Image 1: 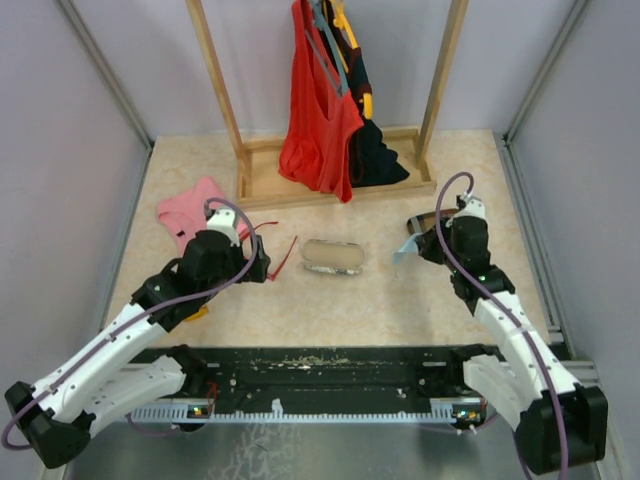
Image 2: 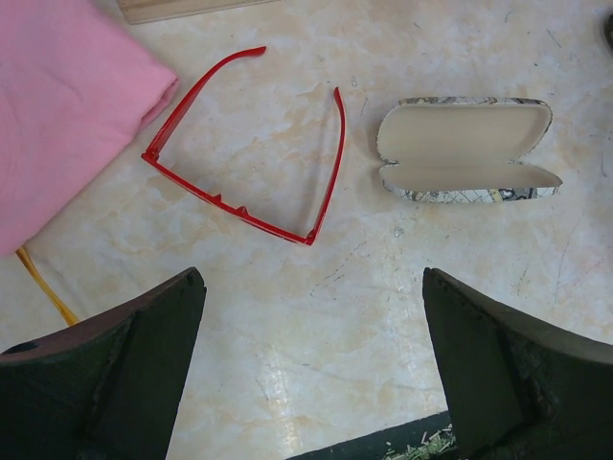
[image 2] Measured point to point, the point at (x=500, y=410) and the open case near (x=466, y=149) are 11.9 inches apart.
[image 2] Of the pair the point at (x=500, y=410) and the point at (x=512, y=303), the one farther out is the point at (x=512, y=303).
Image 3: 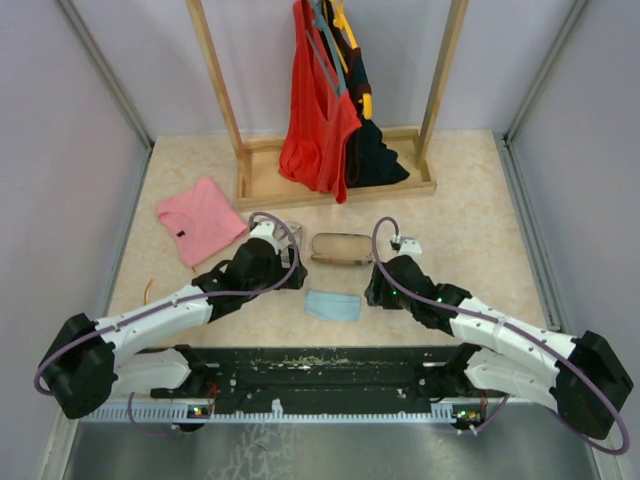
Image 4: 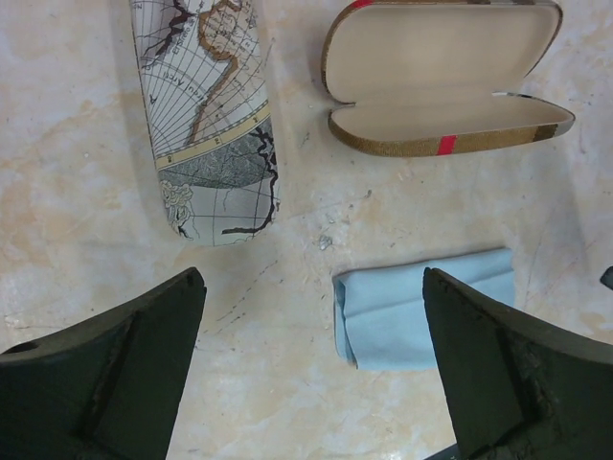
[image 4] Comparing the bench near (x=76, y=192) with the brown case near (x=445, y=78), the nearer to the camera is the bench.
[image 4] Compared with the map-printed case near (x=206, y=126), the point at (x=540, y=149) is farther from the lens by 4.4 inches.
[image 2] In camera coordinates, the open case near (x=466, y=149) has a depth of 13.7 inches.
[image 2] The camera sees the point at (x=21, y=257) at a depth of 11.1 inches.
